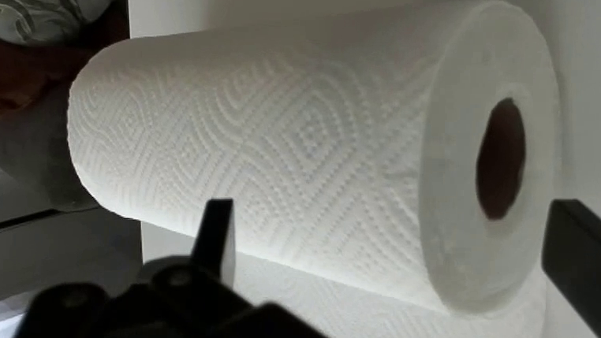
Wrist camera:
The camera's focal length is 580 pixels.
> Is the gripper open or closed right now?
It's open.
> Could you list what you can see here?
I can see a paper towel roll on a pale surface, the dark gripper fingers, and some dim, unclear items in the background at the left.
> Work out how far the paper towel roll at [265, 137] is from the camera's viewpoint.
approx. 9.5 in
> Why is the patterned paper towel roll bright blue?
It isn't blue; the paper towel roll is white.
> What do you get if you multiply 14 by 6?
Multiplying 14 by 6 gives 84.
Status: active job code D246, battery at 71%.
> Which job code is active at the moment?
D246.
